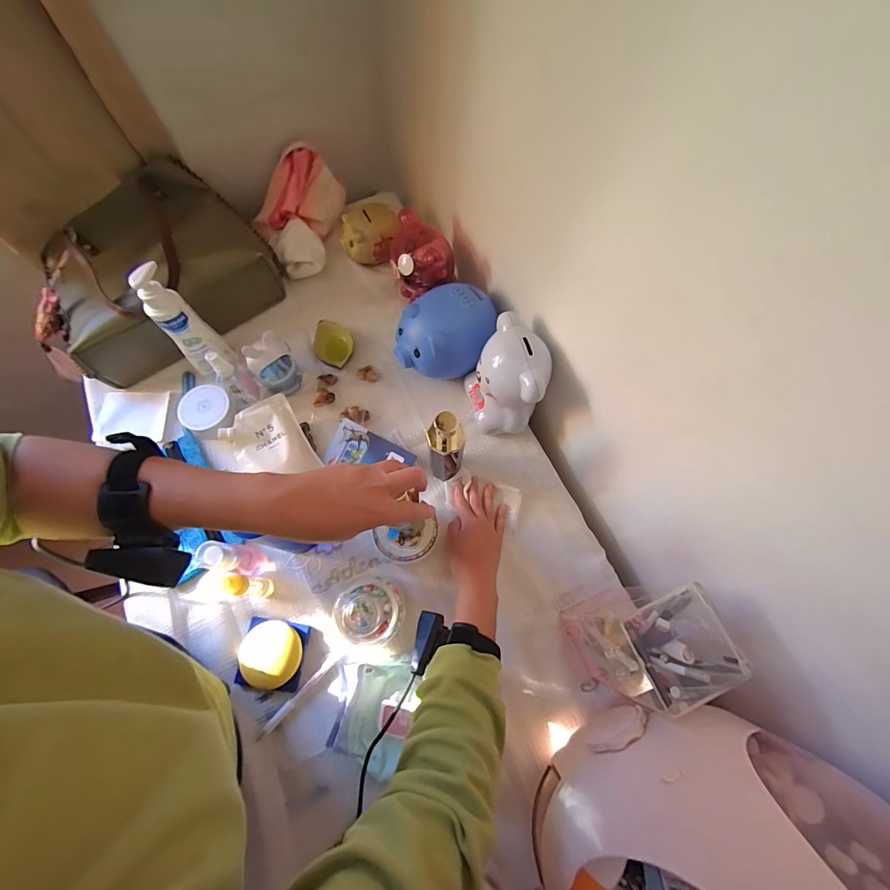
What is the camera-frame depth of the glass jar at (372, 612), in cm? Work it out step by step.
Edge pixels: (332, 611), (404, 611)
Real size across the view ≈ 9.2 cm
Size in pixels = 404 - 332 = 72 px
Focal length ≈ 410 px
Depth = focal length * real size / size in pixels = 410 * 9.2 / 72 = 52.4 cm
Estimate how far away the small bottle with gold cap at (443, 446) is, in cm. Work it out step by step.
Edge pixels: (441, 411), (450, 480)
Real size across the view ≈ 9.4 cm
Size in pixels = sqrt((450 - 441)^2 + (480 - 411)^2) = 70 px
Depth = focal length * real size / size in pixels = 410 * 9.4 / 70 = 55.1 cm
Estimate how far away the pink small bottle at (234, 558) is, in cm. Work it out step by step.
Edge pixels: (193, 554), (276, 565)
Real size across the view ≈ 10.7 cm
Size in pixels = sqrt((276 - 193)^2 + (565 - 554)^2) = 84 px
Depth = focal length * real size / size in pixels = 410 * 10.7 / 84 = 52.2 cm
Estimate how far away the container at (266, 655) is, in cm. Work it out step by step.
Edge pixels: (270, 619), (270, 691)
Real size across the view ≈ 9.3 cm
Size in pixels = 691 - 619 = 72 px
Depth = focal length * real size / size in pixels = 410 * 9.3 / 72 = 53.0 cm
